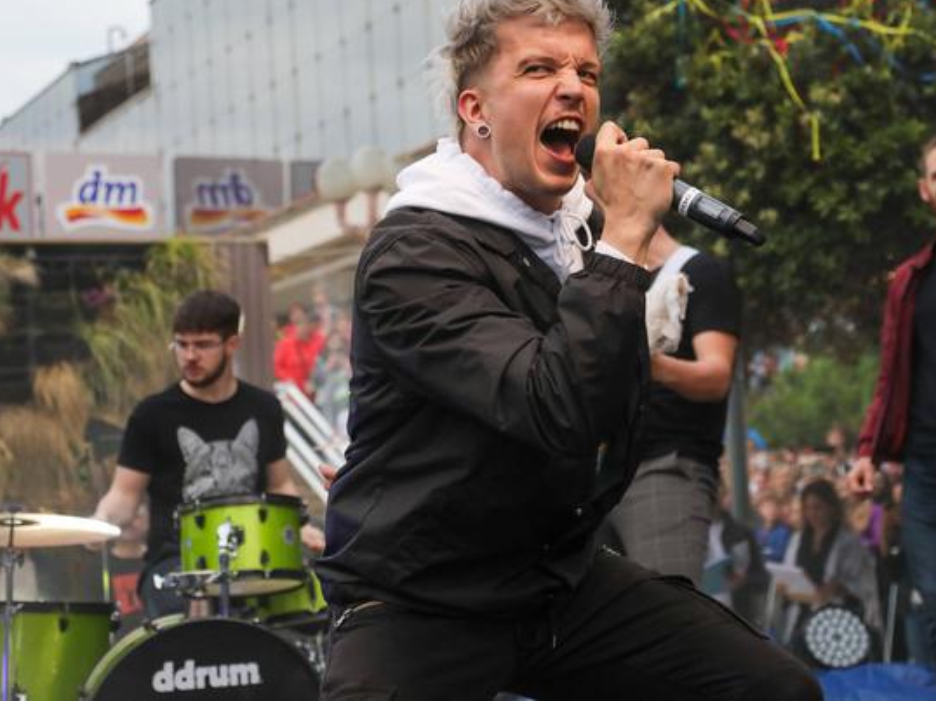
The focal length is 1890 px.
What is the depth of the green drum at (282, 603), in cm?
742.6
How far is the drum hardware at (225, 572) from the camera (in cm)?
677.3
